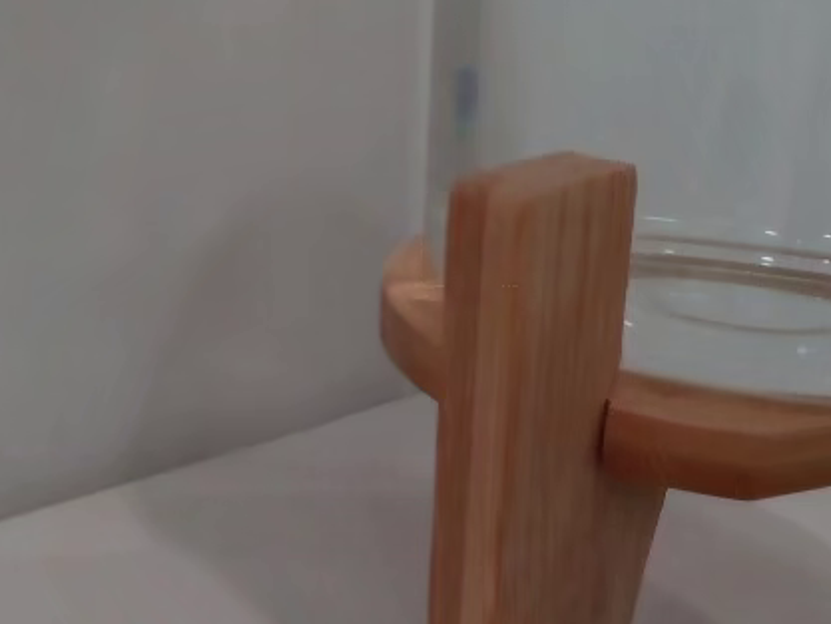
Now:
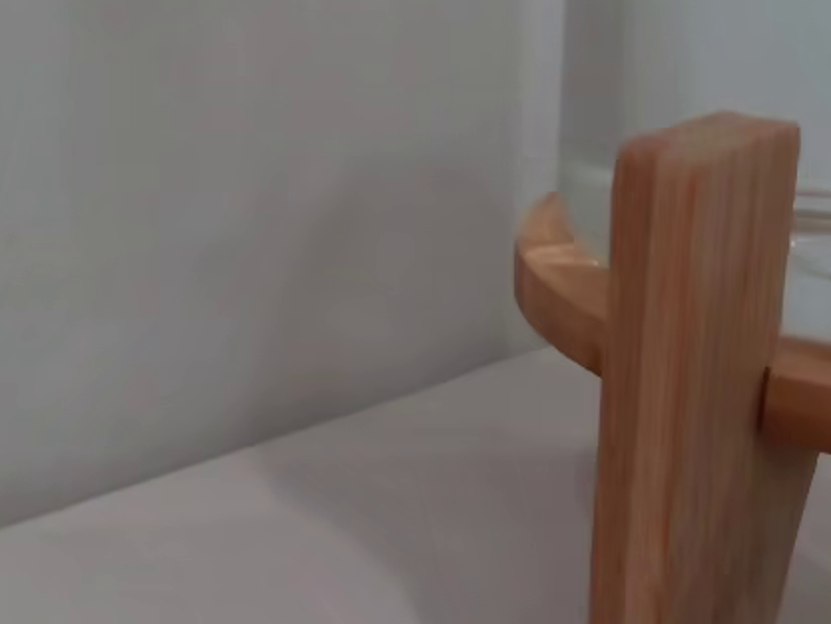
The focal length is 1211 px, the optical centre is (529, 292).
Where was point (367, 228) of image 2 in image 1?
[254, 266]
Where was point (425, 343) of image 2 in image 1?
[313, 383]
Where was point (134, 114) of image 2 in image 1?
[11, 145]
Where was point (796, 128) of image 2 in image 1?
[632, 169]
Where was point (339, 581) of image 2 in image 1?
[203, 620]
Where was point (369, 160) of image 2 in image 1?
[257, 198]
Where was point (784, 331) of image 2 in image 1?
[624, 367]
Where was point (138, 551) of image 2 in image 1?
out of view
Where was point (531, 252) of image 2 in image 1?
[394, 288]
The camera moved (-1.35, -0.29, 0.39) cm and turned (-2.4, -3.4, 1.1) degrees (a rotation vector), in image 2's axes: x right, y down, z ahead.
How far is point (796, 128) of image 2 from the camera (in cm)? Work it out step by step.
Match in image 1: (632, 169)
Lens distortion: small
Corrected for the turn = (632, 169) rotated by (2.4, 3.4, -1.1) degrees = (703, 114)
Shift in x = 703 - 796 = -93 px
Pixels from centre = 703 - 529 = 174 px
Depth = (focal length * move right - pixels from centre * move ahead) / shift = (1211 * (-1.35) - 174 * 0.39) / (-93) = (-1634.85 - 67.86) / (-93) = -1702.71 / (-93) = 18.3 cm
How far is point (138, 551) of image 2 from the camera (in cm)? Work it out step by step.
Match in image 1: out of view, so can't triangulate
Estimated depth: about 32.5 cm
